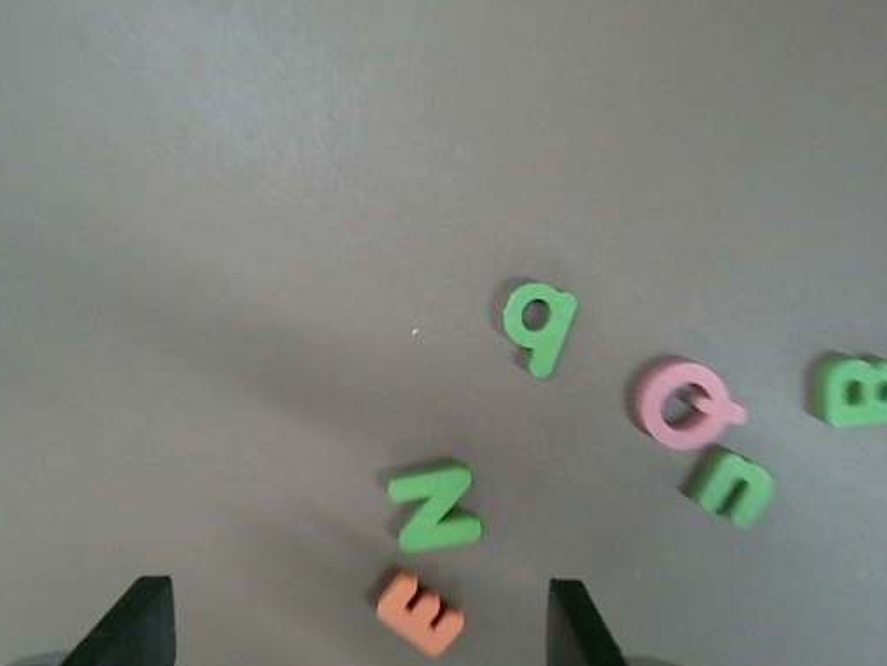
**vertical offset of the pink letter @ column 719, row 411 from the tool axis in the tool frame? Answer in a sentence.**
In the wrist view, the vertical jog that puts the tool tip in line with the pink letter @ column 719, row 411 is 0.038 m up.

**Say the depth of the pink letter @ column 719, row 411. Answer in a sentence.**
From the viewpoint of this photo, the pink letter @ column 719, row 411 is 0.248 m away.

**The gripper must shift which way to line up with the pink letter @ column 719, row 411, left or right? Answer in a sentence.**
To grasp the pink letter @ column 719, row 411, the jaws have to slide right.

